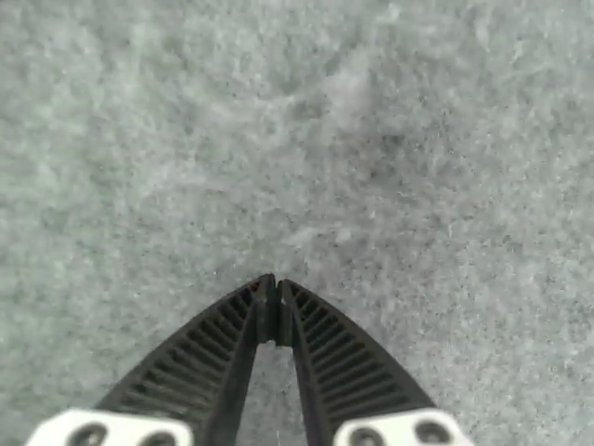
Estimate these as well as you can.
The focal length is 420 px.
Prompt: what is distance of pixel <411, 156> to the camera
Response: 14.1cm.

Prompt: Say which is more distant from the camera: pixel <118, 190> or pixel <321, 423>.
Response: Pixel <118, 190>.

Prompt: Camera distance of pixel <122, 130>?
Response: 11.2cm.

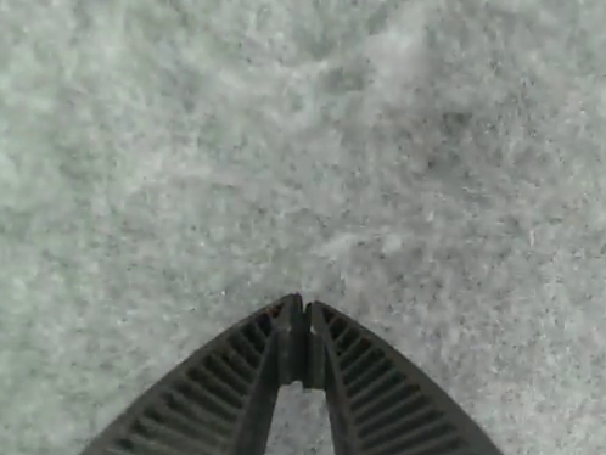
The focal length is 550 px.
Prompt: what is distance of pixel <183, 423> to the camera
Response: 9.0cm.

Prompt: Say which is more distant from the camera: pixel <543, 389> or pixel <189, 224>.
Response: Pixel <543, 389>.

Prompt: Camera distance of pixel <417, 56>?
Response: 13.1cm.

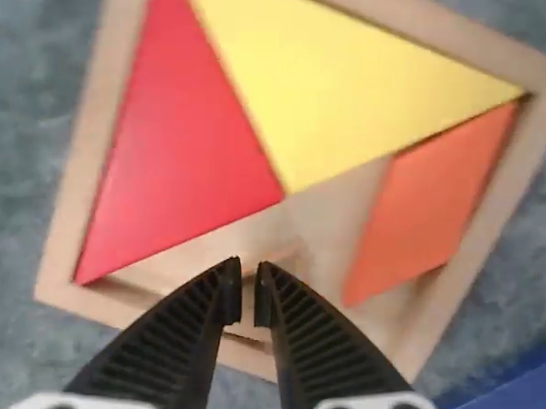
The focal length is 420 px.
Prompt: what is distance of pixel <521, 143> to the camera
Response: 11.3cm.

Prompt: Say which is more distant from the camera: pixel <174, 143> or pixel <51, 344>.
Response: Pixel <51, 344>.

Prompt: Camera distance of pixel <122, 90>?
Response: 10.9cm.

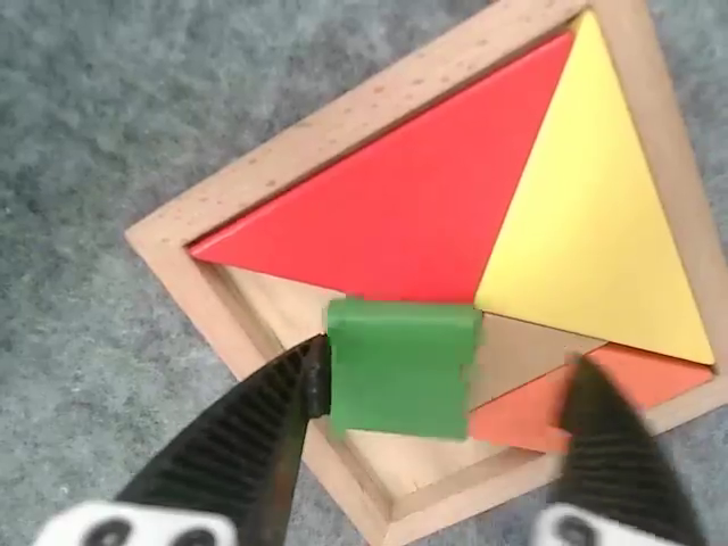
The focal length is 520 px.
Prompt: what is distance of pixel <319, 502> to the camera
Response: 15.6cm.

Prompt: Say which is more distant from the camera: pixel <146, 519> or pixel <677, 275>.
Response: Pixel <677, 275>.

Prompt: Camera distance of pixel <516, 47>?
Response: 10.6cm.

